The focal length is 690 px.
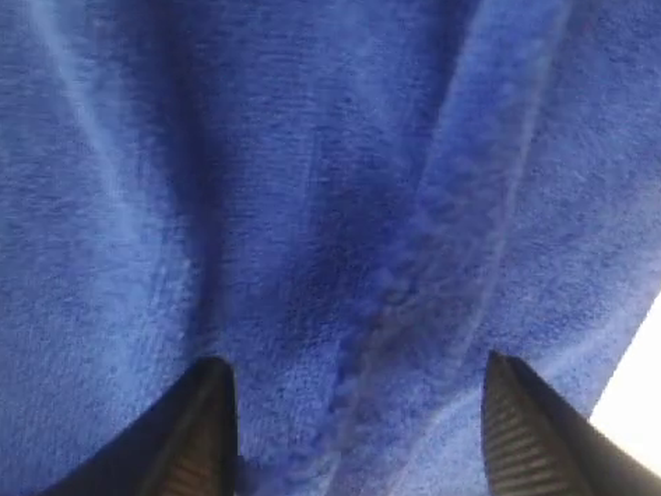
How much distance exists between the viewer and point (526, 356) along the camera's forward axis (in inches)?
5.70

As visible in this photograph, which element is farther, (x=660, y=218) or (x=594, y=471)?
(x=660, y=218)

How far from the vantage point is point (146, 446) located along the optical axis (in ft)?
0.289

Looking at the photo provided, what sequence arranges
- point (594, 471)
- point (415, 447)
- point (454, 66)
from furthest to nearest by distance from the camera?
point (415, 447), point (454, 66), point (594, 471)

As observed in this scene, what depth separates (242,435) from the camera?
0.458 ft

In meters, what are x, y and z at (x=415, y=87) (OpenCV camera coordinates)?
(0.013, -0.025, 0.106)

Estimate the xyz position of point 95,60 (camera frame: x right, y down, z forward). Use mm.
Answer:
(-31, -25, 91)

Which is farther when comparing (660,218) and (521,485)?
(660,218)

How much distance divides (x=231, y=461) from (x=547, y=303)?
0.226ft

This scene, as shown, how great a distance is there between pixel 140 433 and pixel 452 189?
61 millimetres

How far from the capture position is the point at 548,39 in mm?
104

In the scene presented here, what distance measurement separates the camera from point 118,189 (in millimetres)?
102

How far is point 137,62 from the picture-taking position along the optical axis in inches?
3.63

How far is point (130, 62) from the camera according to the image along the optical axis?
92 millimetres

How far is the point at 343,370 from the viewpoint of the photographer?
131 millimetres

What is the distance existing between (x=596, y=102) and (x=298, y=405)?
0.078 metres

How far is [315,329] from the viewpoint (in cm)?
12.9

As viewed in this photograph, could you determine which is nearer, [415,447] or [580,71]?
[580,71]

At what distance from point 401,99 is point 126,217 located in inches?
1.81

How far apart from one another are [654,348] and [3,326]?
0.435 feet

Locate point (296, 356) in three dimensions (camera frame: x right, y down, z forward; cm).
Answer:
(-0.6, 2.1, 13.2)

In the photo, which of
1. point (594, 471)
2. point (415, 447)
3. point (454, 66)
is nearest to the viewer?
point (594, 471)
